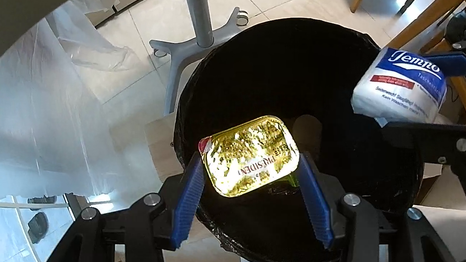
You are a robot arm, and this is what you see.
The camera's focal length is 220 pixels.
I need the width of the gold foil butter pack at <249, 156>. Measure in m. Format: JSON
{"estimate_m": 0.035}
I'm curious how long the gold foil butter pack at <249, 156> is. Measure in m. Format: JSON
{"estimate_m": 0.049}
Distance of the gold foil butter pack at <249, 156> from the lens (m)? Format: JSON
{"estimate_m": 0.112}
